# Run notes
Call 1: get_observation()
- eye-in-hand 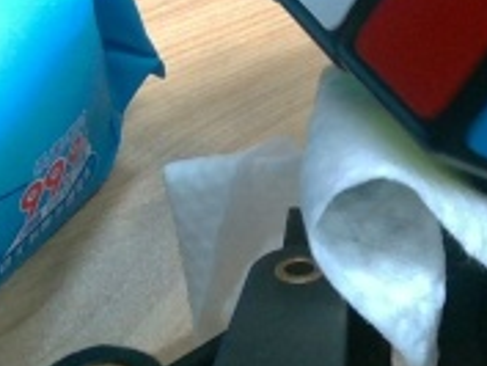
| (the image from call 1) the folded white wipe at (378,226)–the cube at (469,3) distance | 57 mm |
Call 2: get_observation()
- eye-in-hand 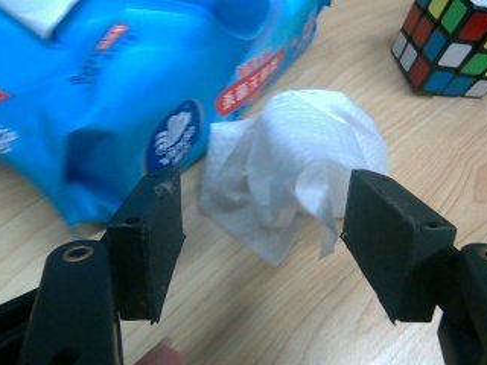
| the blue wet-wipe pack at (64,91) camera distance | 100 mm |
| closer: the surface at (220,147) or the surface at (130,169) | the surface at (130,169) |
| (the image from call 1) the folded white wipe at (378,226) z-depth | 97 mm |
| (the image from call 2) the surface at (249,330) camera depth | 130 mm |
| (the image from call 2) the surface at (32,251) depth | 135 mm |
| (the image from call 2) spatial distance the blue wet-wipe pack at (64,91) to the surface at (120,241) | 58 mm |
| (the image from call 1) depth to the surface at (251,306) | 82 mm |
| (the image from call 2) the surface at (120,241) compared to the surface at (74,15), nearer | the surface at (120,241) |
